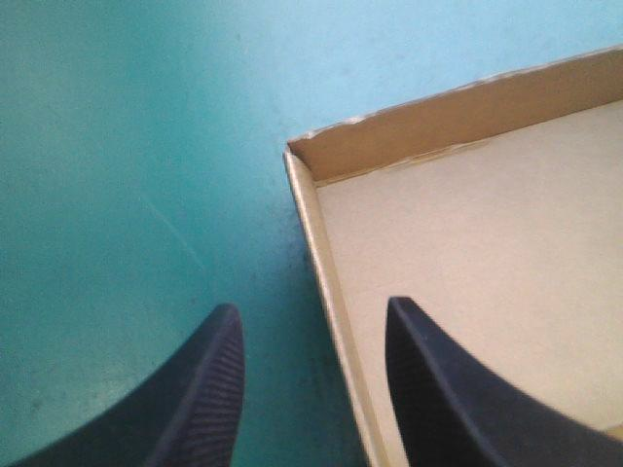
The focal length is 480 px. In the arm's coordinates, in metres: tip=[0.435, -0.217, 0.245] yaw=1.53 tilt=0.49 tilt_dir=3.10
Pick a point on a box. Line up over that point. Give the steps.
Box: at (468, 199)
Where the gripper would land: (310, 296)
Error right in the picture ≈ 0.097 m
Error up in the picture ≈ 0.056 m
Picture right, in the arm's axes = (cos(yaw), sin(yaw)) = (cos(1.53), sin(1.53)) = (0.041, 0.999)
Picture up, in the arm's axes = (-sin(yaw), cos(yaw)) = (-0.999, 0.041)
Move = error right * picture right + error up * picture up = 0.097 * (0.041, 0.999) + 0.056 * (-0.999, 0.041) = (-0.052, 0.099) m
Goal = tip + move = (0.435, -0.217) + (-0.052, 0.099) = (0.383, -0.118) m
Length of the move = sqrt((-0.052)^2 + 0.099^2) = 0.112 m
Lined up to begin with (within 0.02 m)? 0.112 >= 0.02, so no
